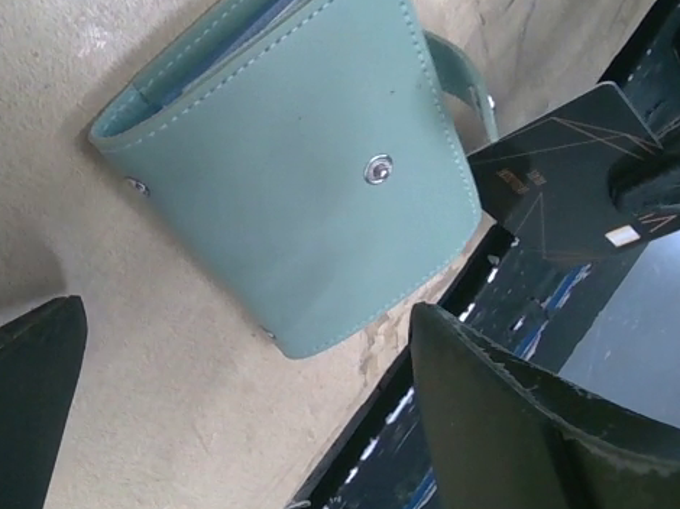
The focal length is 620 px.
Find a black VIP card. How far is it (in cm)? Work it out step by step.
Position in the image: (543, 169)
Edges: (510, 229), (660, 147)
Apparent span = √((660 - 510)² + (229 - 147)²) = 171 px
True span ≈ 5.3 cm
Distance from the camera = focal length · true span / apparent span = 620 · 5.3 / 171 = 19.2 cm
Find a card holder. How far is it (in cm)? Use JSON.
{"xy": [275, 133], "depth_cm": 15.0}
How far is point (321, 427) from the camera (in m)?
0.248
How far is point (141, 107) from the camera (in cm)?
14.8
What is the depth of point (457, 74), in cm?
18.4
